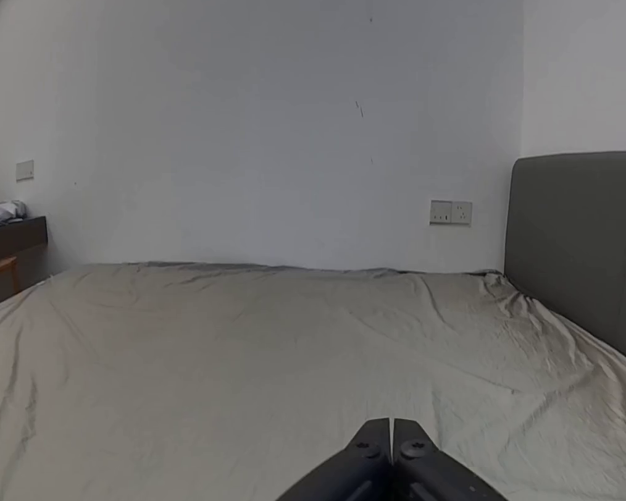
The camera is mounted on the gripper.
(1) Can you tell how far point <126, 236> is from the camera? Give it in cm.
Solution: Approximately 153 cm.
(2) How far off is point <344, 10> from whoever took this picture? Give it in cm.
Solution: Approximately 124 cm.
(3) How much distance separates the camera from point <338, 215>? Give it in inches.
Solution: Approximately 55 in.
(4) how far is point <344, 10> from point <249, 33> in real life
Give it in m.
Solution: Approximately 0.40 m.
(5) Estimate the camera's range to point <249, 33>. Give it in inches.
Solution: Approximately 51 in.
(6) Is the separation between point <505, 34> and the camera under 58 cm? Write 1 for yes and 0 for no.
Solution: 0
